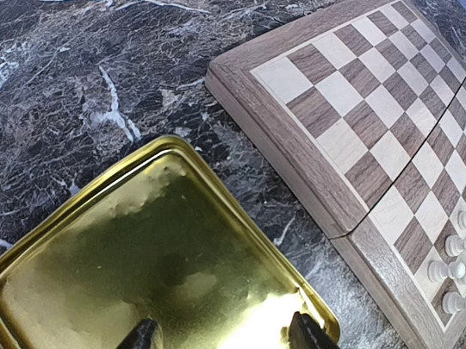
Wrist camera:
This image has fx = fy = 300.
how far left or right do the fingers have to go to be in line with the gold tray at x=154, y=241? Best guess: 0.041 m to the left.
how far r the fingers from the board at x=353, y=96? The gap is 0.181 m.
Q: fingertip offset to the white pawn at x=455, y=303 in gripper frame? I'd say 0.167 m to the right, 0.060 m down and 0.038 m forward.
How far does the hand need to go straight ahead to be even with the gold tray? I'd say 0.076 m.
